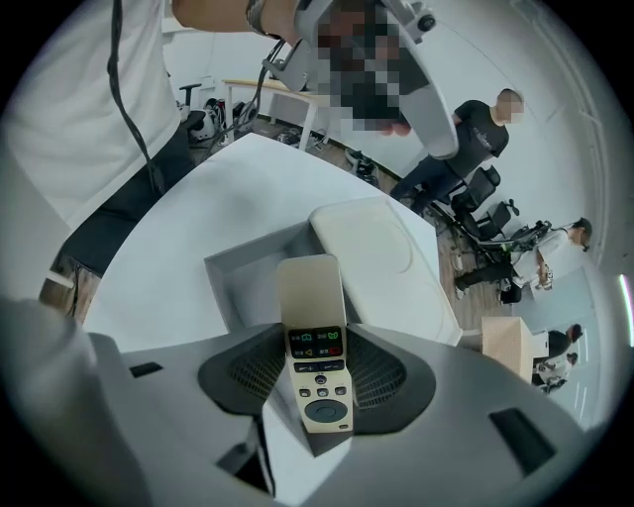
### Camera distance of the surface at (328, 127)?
Looks like 179.9 cm.

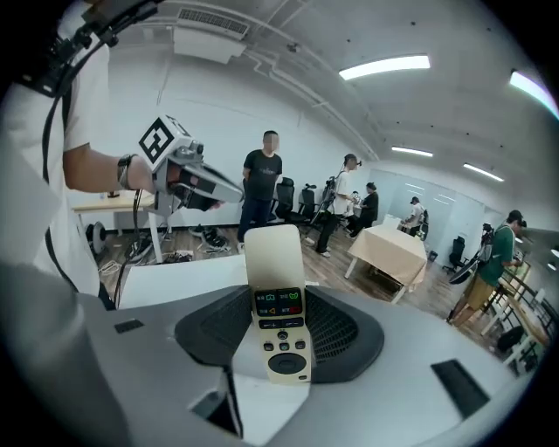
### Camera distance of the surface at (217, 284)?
Looks like 37.6 cm.

